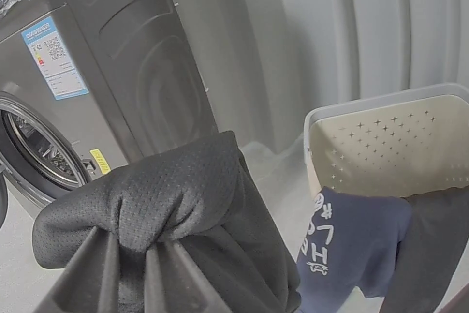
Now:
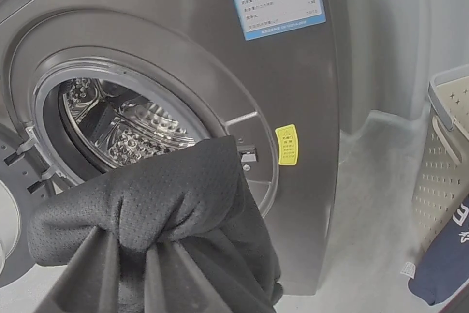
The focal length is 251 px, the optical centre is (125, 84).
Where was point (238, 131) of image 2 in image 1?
[77, 150]
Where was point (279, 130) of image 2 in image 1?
[92, 152]
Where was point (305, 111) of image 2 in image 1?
[99, 141]
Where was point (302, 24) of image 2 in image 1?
[78, 94]
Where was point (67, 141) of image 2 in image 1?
[14, 147]
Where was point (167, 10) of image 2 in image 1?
[22, 80]
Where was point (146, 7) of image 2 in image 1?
[14, 77]
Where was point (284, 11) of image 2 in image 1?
[67, 86]
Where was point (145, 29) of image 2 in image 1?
[19, 87]
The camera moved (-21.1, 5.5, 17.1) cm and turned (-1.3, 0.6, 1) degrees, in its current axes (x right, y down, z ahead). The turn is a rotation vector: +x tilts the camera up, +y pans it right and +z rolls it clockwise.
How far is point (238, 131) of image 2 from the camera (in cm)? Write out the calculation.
Match in image 1: (77, 150)
Lens distortion: too large to triangulate
Depth ≈ 25.9 cm
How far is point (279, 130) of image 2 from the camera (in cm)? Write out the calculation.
Match in image 1: (92, 152)
Lens distortion: too large to triangulate
Depth ≈ 22.7 cm
